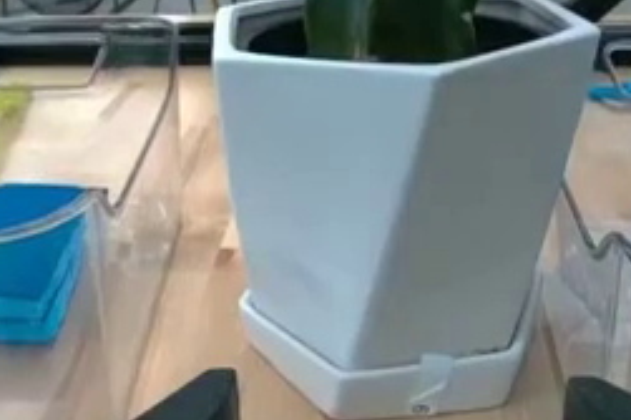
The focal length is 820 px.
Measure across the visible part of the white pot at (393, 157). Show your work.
Real span ≈ 11.7 cm
Edge pixels: (236, 209), (552, 201)
Span in the image = √((552 - 236)² + (209 - 201)²) = 316 px
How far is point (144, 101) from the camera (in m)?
0.597
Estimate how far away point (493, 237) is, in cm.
29.6
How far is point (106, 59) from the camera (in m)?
0.661
